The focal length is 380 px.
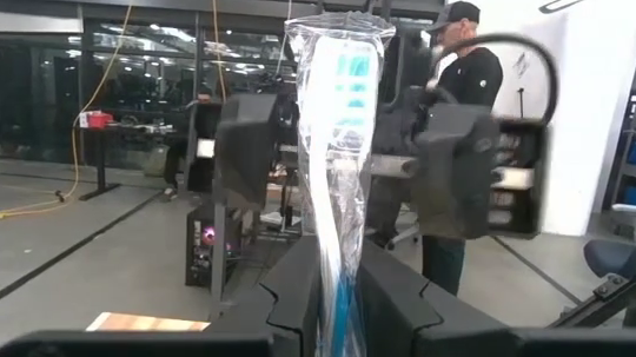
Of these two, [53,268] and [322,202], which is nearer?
[322,202]

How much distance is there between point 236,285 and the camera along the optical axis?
216.0 cm

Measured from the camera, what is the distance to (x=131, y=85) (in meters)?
4.25

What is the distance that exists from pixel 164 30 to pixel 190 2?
41.5cm

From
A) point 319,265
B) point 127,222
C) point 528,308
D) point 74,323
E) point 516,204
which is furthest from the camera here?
point 127,222

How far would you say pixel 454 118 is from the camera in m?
0.18

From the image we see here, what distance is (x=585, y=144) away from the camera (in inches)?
152.14

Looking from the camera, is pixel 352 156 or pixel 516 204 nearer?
pixel 352 156

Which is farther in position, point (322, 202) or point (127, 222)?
point (127, 222)

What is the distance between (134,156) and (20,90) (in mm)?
1521

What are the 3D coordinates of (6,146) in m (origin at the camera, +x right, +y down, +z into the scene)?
(-3.827, -0.391, 4.453)

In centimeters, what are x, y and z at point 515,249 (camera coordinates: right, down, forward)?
(187.2, 67.2, 370.2)

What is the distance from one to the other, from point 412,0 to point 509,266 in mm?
2992

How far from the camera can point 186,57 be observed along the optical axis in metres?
4.17

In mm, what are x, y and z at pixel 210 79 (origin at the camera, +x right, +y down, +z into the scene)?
(-1210, -1108, 4213)

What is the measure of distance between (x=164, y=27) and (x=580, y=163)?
180.23 inches

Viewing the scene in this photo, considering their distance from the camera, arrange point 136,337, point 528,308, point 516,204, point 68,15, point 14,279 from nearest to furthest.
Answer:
point 136,337, point 516,204, point 14,279, point 528,308, point 68,15

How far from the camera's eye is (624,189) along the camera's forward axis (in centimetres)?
407.4

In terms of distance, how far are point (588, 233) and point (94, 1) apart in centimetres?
589.5

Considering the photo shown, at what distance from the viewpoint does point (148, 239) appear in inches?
122.69

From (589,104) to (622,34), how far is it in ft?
2.14

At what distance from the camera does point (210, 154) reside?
22.1 centimetres

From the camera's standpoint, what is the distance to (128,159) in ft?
14.88
